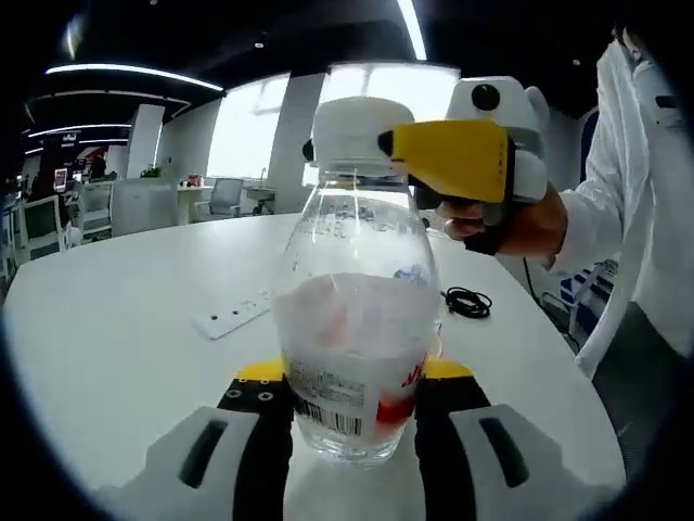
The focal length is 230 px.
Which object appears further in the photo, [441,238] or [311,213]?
[441,238]

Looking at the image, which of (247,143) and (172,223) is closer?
(172,223)

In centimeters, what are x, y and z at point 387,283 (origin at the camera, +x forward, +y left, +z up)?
(6.6, -1.0, -0.8)

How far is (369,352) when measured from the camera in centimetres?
6.6

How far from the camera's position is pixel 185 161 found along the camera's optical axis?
3.693 m

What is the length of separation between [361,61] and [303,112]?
1.062 metres

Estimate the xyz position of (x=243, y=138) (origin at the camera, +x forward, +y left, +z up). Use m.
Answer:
(3.072, 1.822, 1.962)

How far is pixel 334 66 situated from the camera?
91.06 inches

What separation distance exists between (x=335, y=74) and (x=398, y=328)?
338.0 centimetres

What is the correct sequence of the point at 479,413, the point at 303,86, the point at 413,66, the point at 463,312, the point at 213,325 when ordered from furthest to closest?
the point at 303,86
the point at 413,66
the point at 463,312
the point at 213,325
the point at 479,413

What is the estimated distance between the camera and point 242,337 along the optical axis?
0.795ft

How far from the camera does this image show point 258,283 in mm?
383

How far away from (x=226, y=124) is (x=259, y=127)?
3.178 feet

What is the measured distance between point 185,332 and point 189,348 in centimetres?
3.2

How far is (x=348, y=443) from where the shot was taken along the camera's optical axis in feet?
0.266

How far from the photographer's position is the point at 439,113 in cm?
203.7

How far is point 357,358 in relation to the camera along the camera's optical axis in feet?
0.216
